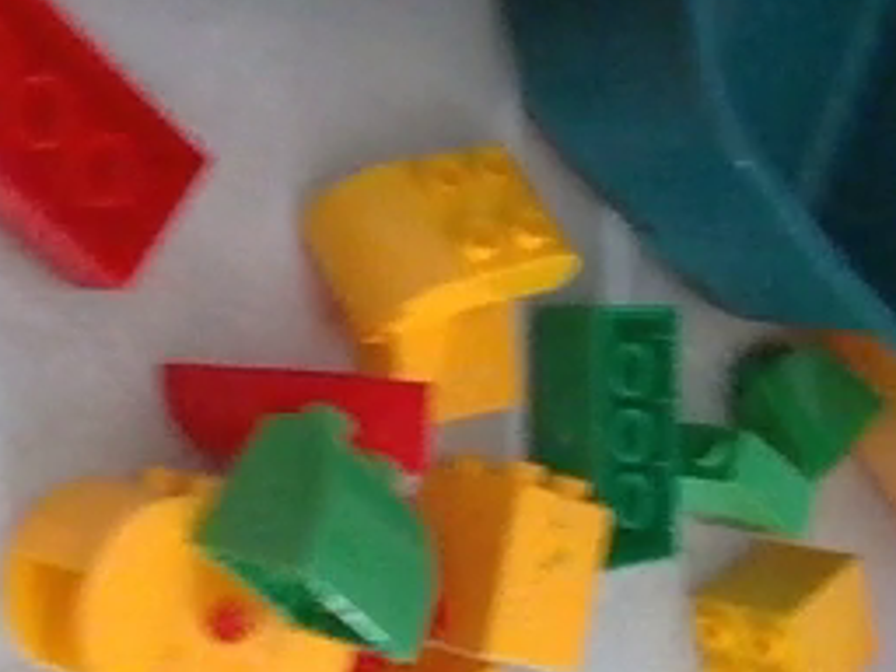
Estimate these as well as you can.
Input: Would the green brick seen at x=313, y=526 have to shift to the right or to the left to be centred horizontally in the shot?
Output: right
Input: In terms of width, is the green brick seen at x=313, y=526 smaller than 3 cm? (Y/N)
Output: N
